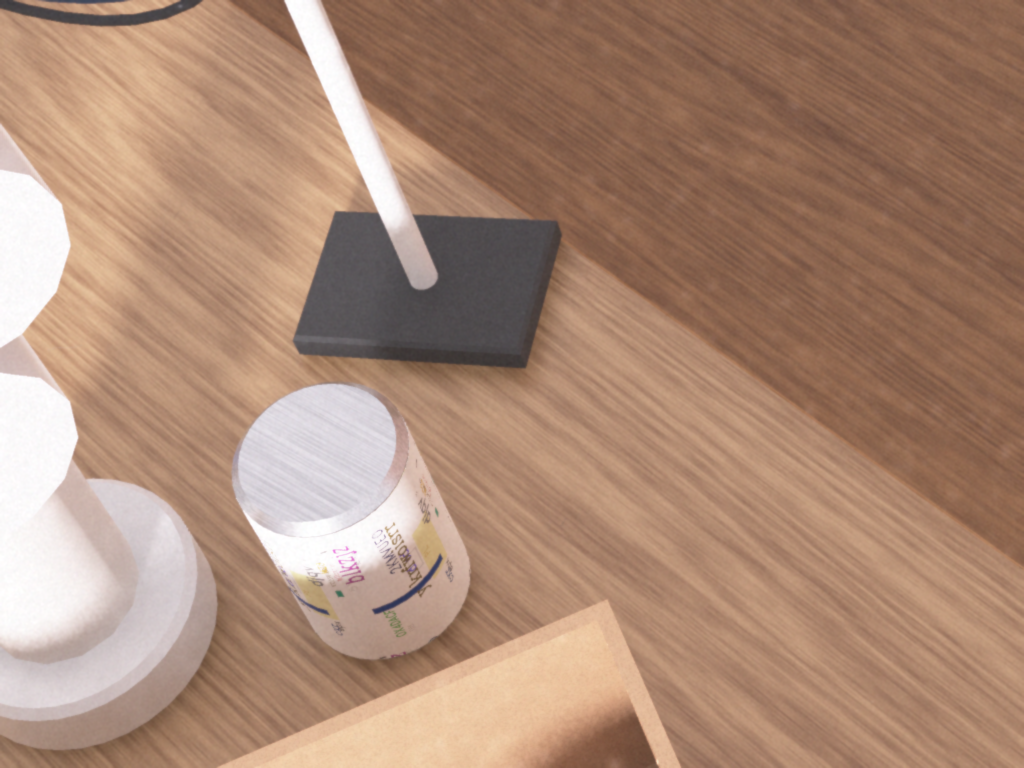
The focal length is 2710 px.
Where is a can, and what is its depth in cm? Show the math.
Position in the image: (352, 519)
Endpoints: (273, 561), (433, 481)
Apparent size = √((433 - 273)² + (561 - 481)²) = 179 px
Physical size ≈ 7.3 cm
Depth = focal length × physical size / apparent size = 2710 × 7.3 / 179 = 110.5 cm
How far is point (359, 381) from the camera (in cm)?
123.9
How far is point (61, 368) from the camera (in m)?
1.28
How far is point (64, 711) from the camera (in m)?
1.13
